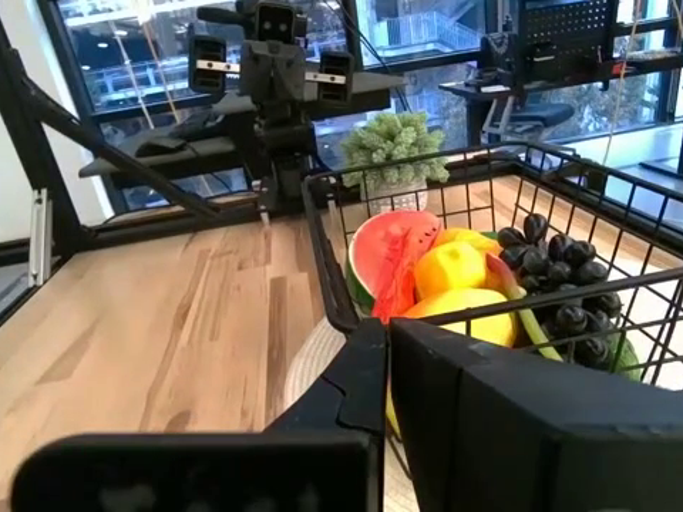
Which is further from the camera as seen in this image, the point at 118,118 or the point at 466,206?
the point at 118,118

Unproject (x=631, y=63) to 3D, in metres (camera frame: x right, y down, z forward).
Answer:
(1.519, -1.012, 2.385)

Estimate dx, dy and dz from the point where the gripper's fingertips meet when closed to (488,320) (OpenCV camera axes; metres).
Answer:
(0.075, 0.019, 0.158)

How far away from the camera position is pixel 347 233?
614 millimetres

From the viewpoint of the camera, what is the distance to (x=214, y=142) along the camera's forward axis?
1105mm

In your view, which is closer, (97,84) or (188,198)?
(188,198)

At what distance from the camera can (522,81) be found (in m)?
2.304

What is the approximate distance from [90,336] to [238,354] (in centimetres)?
18.2

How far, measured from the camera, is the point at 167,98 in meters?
3.462

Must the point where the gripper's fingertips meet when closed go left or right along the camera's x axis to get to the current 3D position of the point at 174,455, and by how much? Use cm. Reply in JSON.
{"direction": "left", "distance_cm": 2.3}

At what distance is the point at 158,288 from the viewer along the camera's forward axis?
1.820ft

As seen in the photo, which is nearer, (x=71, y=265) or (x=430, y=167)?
(x=430, y=167)

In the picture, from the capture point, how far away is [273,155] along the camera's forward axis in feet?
2.348

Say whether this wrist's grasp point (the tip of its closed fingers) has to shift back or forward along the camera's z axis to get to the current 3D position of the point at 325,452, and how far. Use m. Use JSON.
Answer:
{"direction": "back", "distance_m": 0.075}

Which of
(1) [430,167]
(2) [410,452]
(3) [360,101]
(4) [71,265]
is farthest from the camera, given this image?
(3) [360,101]

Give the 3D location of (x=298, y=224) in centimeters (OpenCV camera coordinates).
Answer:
(-6.4, -4.7, 68.2)

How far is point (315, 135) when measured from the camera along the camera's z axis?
2.339 feet

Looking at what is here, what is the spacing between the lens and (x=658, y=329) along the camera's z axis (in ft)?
1.170

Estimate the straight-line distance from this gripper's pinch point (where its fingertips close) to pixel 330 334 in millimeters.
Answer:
308

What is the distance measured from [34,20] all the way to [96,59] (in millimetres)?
410

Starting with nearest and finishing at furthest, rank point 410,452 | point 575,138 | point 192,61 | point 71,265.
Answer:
point 410,452 < point 192,61 < point 71,265 < point 575,138

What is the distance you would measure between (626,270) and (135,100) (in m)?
3.716

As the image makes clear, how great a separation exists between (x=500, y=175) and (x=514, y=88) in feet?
6.038

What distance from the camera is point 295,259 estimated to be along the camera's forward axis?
572 millimetres

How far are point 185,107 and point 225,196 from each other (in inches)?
117.57

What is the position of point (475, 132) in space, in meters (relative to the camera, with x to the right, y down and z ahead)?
(0.829, -0.759, 2.828)

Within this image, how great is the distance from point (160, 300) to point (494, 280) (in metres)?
0.379
